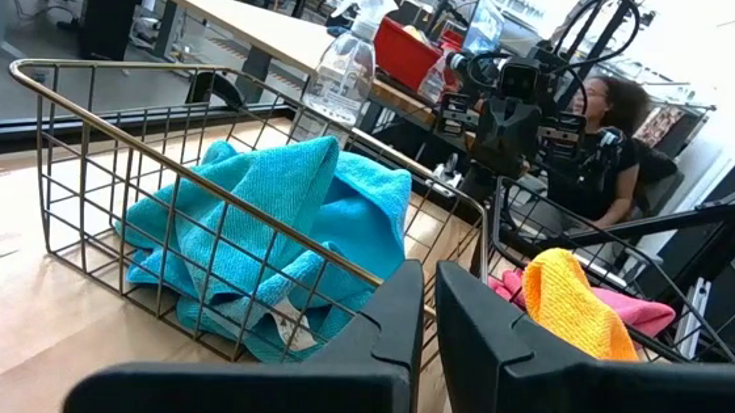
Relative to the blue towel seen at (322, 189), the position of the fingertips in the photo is lower.
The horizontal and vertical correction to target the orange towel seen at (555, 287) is 7.3 centimetres right and 5.8 centimetres down.
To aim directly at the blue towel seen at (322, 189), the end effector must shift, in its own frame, down.
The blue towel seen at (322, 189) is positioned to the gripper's left.
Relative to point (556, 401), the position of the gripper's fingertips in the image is higher.
